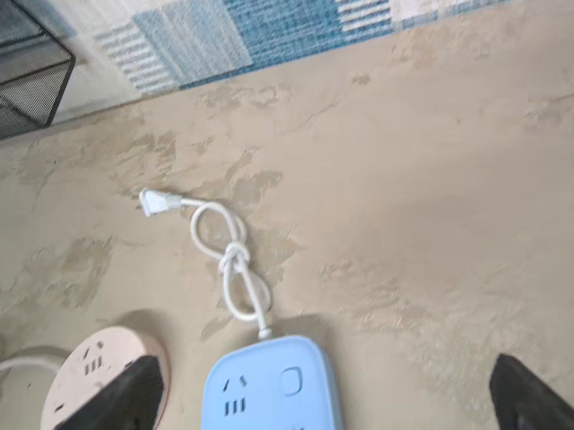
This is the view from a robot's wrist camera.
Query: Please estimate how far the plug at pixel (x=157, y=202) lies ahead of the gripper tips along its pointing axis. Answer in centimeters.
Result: 27.6 cm
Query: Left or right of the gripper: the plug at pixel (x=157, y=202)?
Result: left
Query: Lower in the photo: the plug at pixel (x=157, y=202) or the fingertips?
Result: the fingertips
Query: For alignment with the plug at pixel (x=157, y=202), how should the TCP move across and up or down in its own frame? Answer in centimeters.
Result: left 18.8 cm and down 10.0 cm
